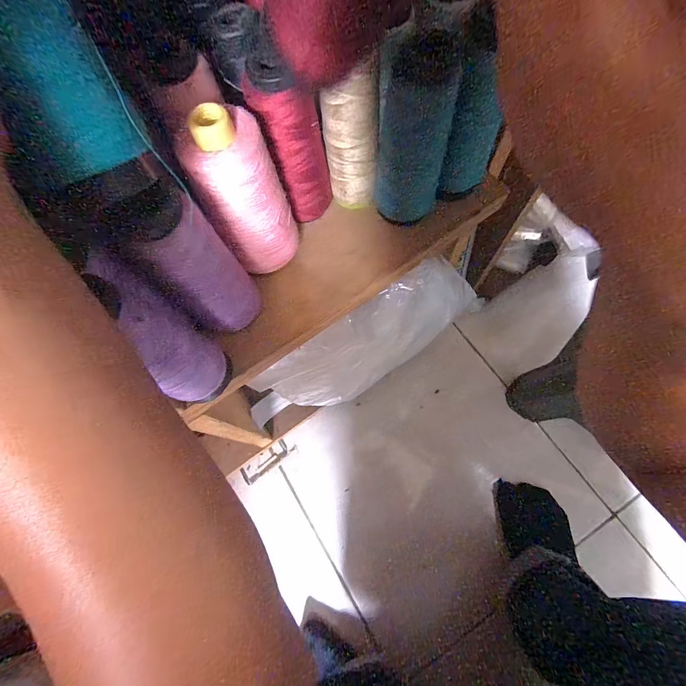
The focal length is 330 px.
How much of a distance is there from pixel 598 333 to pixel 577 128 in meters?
0.137

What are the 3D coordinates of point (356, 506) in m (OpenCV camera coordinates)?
(0.022, 0.270, 0.544)

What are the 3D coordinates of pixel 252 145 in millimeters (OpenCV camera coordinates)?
(-49, -107, 178)

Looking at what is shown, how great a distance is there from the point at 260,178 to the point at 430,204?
0.137 m

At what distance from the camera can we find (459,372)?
0.573 metres

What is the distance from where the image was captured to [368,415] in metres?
0.580

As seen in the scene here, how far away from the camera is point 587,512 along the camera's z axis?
476 millimetres

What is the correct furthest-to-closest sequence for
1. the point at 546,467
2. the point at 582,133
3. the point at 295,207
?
the point at 546,467
the point at 295,207
the point at 582,133

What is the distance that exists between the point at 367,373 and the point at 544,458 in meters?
0.341

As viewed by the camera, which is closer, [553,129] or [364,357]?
[553,129]

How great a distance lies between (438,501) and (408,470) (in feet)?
0.220

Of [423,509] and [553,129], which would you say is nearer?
[553,129]

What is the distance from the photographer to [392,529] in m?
0.529

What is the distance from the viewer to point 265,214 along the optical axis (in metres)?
0.213

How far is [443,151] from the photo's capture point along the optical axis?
0.238m

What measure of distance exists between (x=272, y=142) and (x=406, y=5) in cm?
11.0

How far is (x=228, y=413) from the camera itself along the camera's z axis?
0.417m

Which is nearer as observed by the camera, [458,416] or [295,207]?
[295,207]

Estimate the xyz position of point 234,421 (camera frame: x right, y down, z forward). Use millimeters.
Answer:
(-141, 101, 424)

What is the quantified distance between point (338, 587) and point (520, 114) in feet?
2.004

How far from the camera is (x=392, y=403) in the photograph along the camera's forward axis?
22.98 inches

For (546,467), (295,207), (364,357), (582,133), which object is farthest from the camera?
(546,467)

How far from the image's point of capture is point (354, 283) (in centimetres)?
27.2
